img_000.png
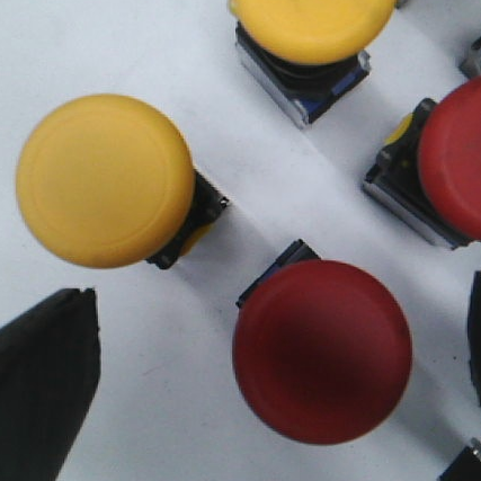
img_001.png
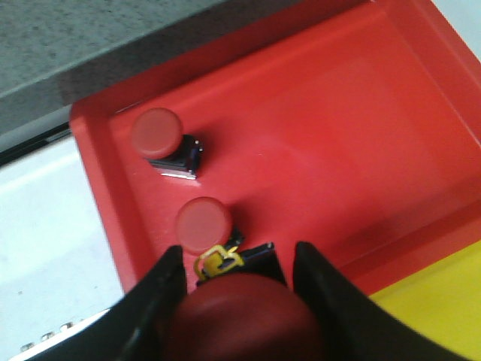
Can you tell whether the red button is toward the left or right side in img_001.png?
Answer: left
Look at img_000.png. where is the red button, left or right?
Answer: right
